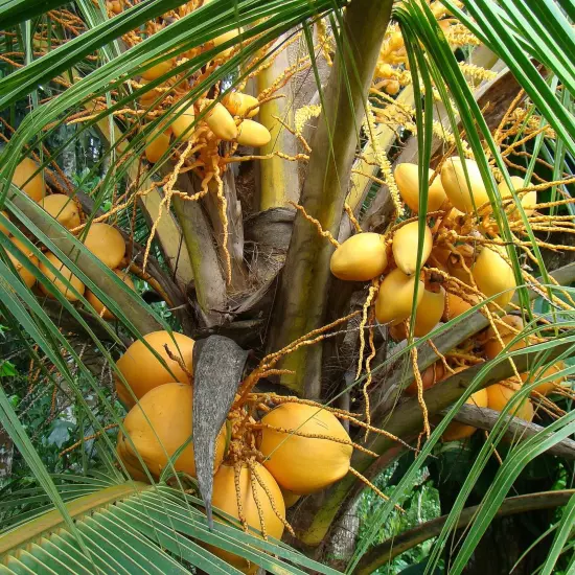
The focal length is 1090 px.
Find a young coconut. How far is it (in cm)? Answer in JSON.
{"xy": [162, 432], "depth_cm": 181.1}
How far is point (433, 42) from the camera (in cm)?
131.5
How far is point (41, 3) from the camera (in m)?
1.124
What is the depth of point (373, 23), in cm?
144.8
